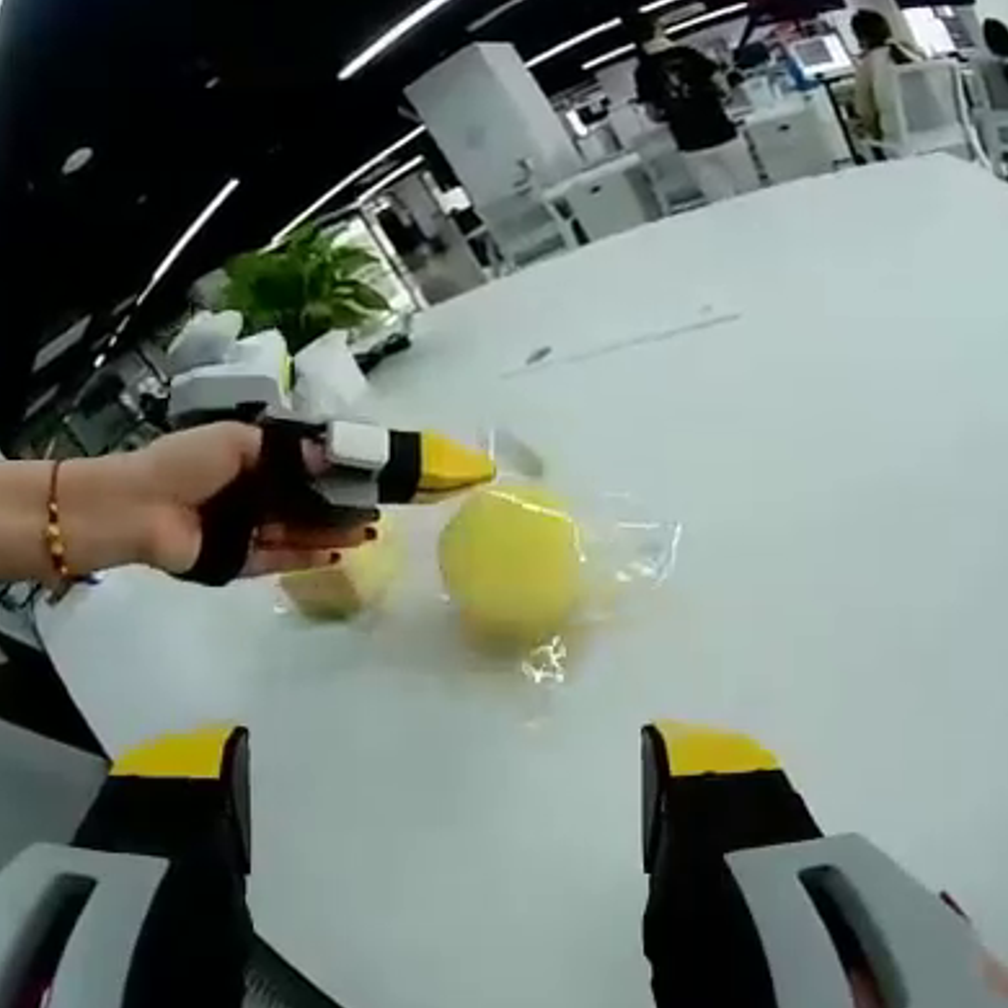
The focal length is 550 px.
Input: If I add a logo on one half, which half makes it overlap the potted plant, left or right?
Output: left
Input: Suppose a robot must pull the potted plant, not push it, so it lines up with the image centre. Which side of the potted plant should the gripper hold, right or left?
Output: right
